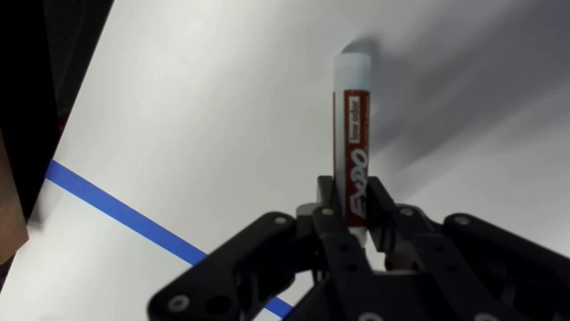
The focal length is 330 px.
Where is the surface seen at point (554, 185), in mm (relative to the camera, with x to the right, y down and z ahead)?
(157, 14, 193)

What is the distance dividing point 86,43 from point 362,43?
0.15 m

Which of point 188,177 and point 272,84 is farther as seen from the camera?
point 188,177

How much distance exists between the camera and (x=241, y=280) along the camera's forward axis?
0.313 ft

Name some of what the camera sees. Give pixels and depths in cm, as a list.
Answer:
- marker (352, 133): 15.0 cm
- table (178, 112): 20.3 cm

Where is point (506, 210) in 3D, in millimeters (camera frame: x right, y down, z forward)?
(139, 31, 208)

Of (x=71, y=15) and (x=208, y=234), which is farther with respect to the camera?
(x=208, y=234)

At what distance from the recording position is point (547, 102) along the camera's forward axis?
0.17m

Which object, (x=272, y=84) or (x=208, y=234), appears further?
(x=208, y=234)

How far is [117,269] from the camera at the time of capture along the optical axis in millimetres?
315

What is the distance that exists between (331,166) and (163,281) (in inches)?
8.45

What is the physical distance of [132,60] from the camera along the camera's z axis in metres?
0.19

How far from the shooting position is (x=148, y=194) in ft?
0.82

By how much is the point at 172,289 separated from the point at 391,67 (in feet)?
0.47

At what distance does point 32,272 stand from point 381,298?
15.76 inches

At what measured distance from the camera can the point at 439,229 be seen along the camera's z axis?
12.3 centimetres

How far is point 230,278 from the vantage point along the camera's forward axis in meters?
0.09

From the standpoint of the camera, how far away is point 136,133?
0.22 m
